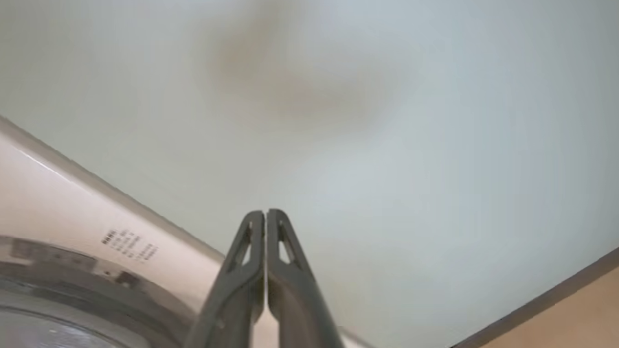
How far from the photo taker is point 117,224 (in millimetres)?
291

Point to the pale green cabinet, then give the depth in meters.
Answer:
[379, 101], 0.277 meters

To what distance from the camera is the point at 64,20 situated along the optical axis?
8.22 inches

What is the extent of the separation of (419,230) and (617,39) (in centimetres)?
22.4

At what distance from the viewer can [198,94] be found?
249mm

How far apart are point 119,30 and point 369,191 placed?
0.24 m

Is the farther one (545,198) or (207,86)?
(545,198)

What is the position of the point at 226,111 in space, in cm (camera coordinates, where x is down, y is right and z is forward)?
(-4.9, -6.5, 26.0)

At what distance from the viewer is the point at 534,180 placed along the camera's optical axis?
1.139 ft

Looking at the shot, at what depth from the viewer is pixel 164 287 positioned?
0.35 metres

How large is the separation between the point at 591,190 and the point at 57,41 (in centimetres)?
49.5

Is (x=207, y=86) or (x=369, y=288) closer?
(x=207, y=86)

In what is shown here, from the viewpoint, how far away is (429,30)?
25.6 centimetres

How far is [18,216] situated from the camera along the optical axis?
10.80 inches

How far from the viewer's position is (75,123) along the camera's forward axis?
0.799 ft

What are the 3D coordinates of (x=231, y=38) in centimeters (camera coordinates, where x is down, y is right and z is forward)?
(-9.6, -5.4, 23.4)

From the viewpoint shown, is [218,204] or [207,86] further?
[218,204]

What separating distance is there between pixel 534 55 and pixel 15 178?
17.03 inches
